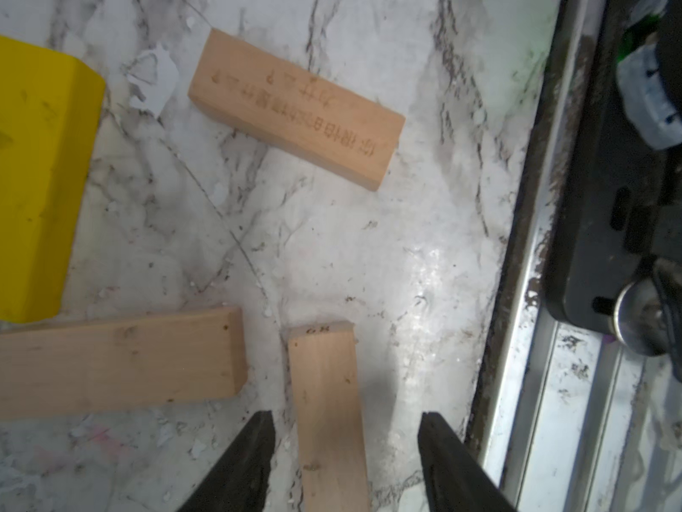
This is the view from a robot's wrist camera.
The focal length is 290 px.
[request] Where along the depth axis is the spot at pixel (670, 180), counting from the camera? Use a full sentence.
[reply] The camera is separated from the spot at pixel (670, 180) by 10.8 centimeters.
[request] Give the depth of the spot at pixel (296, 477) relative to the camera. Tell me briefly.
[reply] The spot at pixel (296, 477) sits 12.1 centimeters from the camera.
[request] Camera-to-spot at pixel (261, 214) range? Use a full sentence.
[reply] The image puts the spot at pixel (261, 214) at a depth of 11.8 centimeters.
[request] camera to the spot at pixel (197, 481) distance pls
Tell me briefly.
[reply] The depth of the spot at pixel (197, 481) is 11.8 centimeters.
